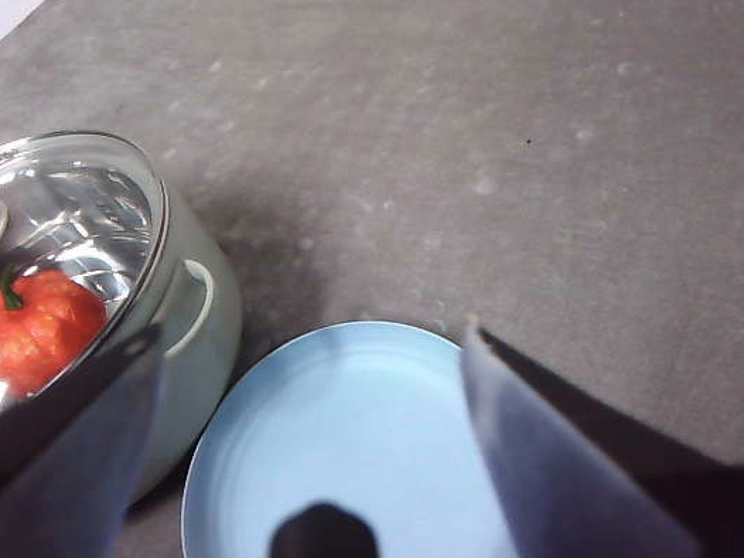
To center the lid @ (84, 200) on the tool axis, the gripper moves 16.9 cm to the left and 8.7 cm down.
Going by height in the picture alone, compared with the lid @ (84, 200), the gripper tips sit lower.
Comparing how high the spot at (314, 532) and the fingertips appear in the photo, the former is lower.
